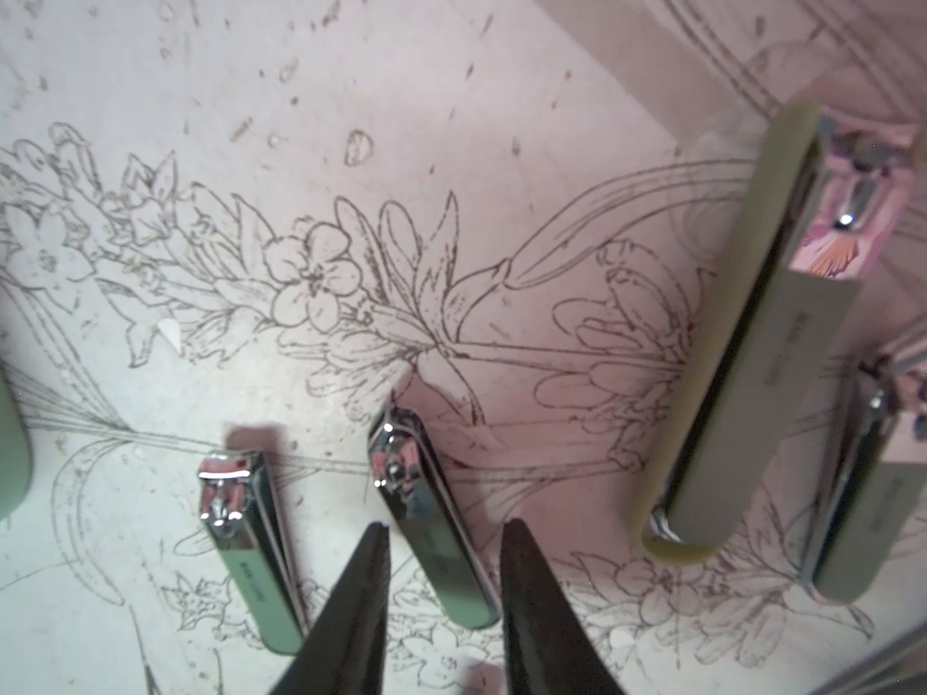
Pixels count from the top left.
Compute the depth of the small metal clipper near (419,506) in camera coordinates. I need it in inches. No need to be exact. approximately 4 in
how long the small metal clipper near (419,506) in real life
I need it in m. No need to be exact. approximately 0.06 m
